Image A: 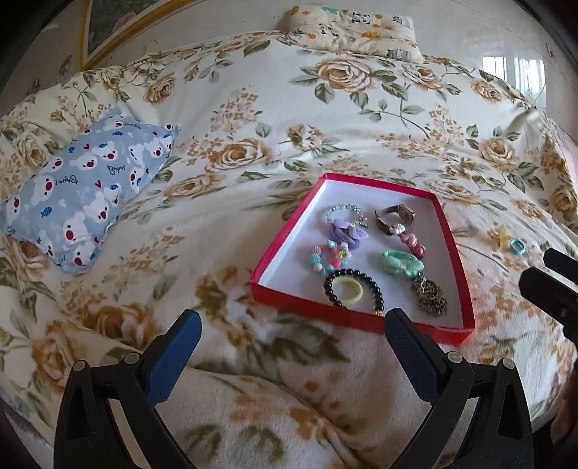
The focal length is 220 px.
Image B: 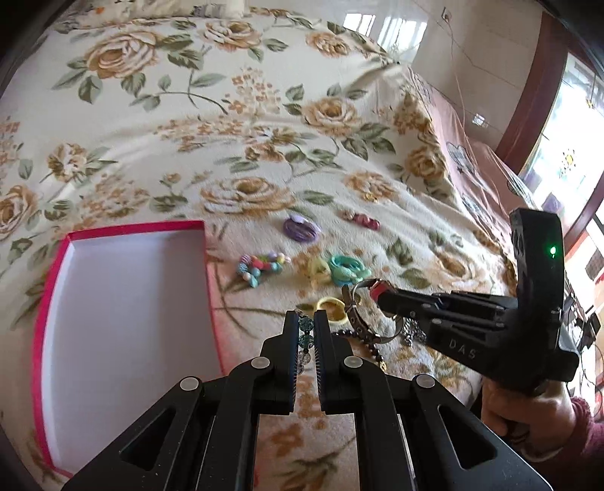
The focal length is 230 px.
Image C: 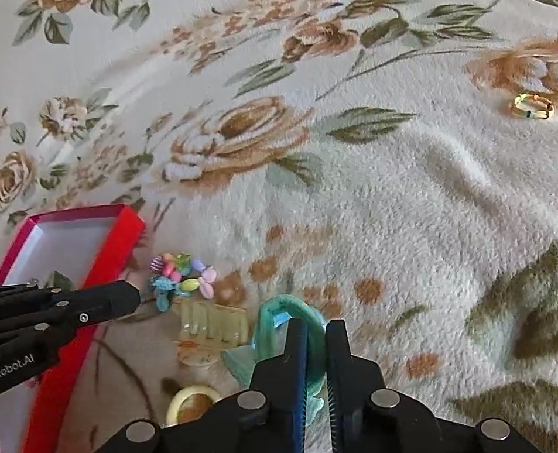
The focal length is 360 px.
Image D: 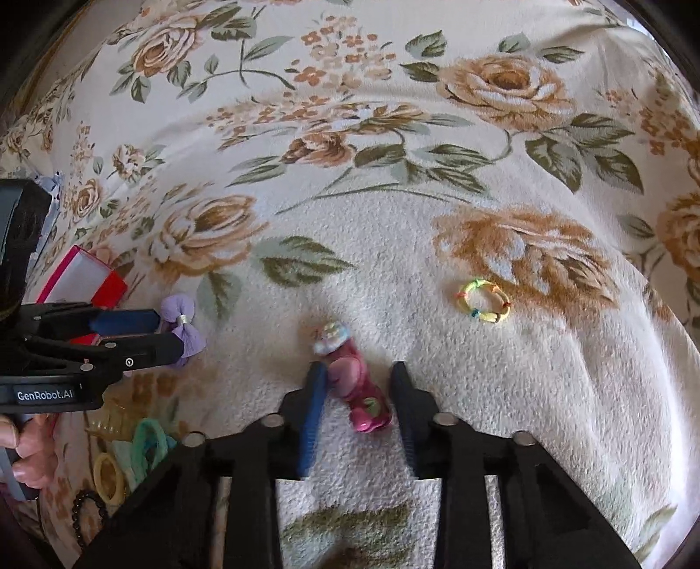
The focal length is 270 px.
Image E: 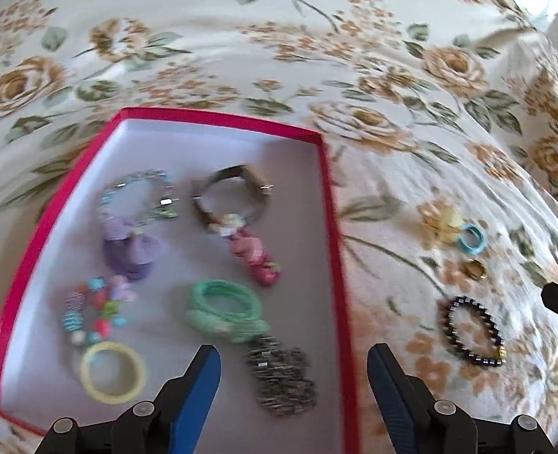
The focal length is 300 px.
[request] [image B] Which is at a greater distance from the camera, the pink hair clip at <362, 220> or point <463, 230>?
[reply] point <463, 230>
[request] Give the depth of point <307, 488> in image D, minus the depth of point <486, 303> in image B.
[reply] -5.8 centimetres
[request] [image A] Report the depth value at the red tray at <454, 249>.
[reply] 22.6 centimetres
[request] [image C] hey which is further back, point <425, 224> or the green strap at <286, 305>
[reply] point <425, 224>
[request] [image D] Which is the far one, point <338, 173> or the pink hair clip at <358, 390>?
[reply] point <338, 173>
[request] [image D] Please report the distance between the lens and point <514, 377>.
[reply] 11.3 centimetres
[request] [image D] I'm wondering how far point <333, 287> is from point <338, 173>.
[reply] 13.8 centimetres
